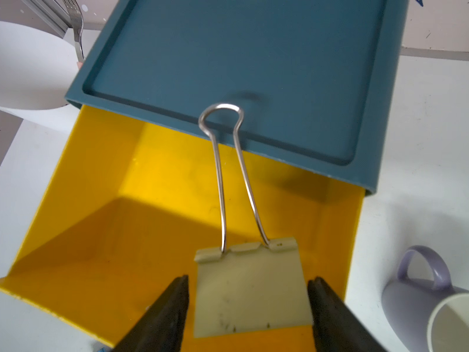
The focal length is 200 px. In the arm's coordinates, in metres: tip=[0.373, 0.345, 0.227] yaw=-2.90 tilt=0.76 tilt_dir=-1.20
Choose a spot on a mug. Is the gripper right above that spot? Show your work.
Mug: at (457, 330)
Spot straight below the gripper: (247, 286)
Error right in the picture ≈ 0.211 m
Error up in the picture ≈ -0.070 m
Picture right, in the arm's axes = (cos(yaw), sin(yaw)) = (cos(-2.90), sin(-2.90)) = (-0.971, -0.239)
Picture up, in the arm's axes = (-sin(yaw), cos(yaw)) = (0.239, -0.971)
Move = error right · picture right + error up · picture up = 0.211 · (-0.971, -0.239) + (-0.070) · (0.239, -0.971) = (-0.222, 0.018) m
Goal = tip + move = (0.373, 0.345) + (-0.222, 0.018) = (0.151, 0.363) m
Distance to move = √((-0.222)² + 0.018²) = 0.223 m
Lined up (within 0.02 m)? 0.223 ≥ 0.02, so no
